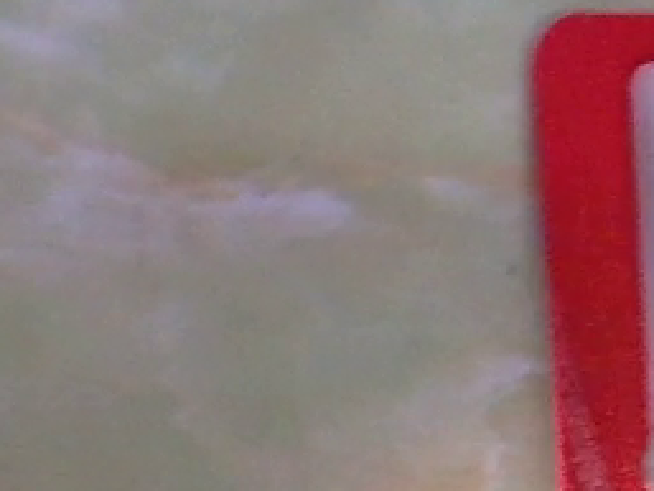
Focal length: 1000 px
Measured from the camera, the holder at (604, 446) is 5 in away.
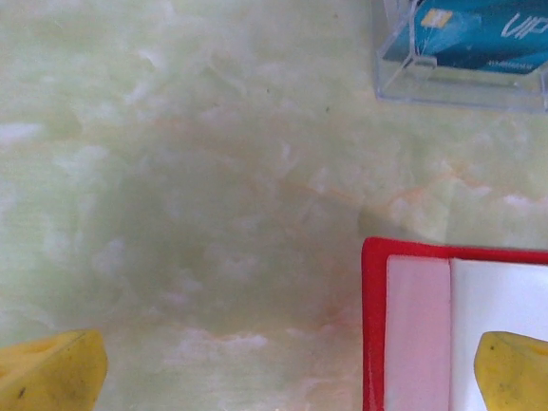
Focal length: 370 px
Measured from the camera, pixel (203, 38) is 6 in away.
